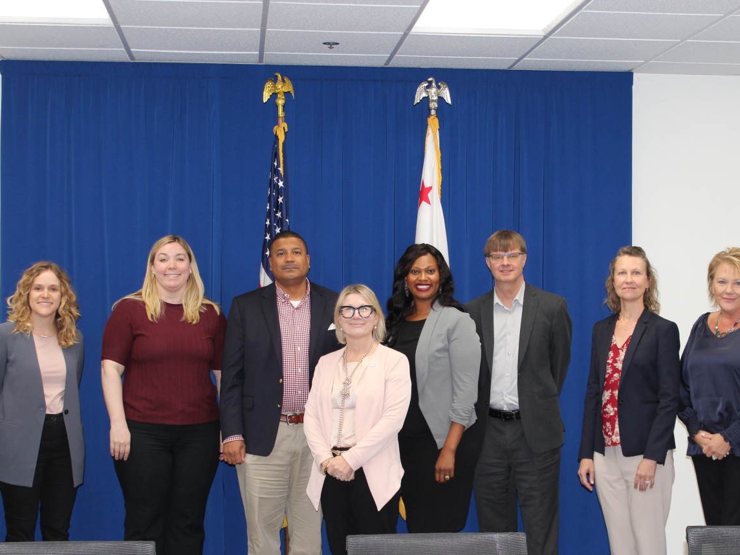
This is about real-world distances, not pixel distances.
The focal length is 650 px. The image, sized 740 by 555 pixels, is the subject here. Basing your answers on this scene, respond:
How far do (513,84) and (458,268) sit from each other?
50.2 inches

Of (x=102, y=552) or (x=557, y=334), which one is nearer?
(x=102, y=552)

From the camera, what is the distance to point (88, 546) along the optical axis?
181cm

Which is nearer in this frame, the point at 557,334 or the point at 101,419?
the point at 557,334

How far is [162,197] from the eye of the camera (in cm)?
407

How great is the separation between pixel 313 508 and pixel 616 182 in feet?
9.21

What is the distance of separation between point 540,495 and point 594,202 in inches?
79.5

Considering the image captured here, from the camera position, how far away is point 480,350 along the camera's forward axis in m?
3.02

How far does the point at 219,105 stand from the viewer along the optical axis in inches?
161

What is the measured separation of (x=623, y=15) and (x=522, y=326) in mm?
1682

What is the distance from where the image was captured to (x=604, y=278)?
4211 mm

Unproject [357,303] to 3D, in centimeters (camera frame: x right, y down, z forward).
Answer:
(-5, 11, 281)

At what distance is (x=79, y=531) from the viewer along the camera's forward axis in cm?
396

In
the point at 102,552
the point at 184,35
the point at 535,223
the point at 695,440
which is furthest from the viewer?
the point at 535,223

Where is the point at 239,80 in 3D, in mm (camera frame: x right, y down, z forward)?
(-821, -1244, 4113)

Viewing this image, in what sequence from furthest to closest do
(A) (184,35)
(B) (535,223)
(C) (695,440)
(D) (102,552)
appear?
1. (B) (535,223)
2. (A) (184,35)
3. (C) (695,440)
4. (D) (102,552)

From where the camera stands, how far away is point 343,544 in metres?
2.74

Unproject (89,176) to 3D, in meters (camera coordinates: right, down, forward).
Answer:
(-1.72, -0.62, 4.03)

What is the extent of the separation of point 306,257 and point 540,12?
195 centimetres

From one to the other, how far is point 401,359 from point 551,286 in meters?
1.78

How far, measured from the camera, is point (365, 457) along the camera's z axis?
263cm

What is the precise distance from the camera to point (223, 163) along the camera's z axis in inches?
162

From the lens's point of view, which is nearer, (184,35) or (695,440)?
(695,440)
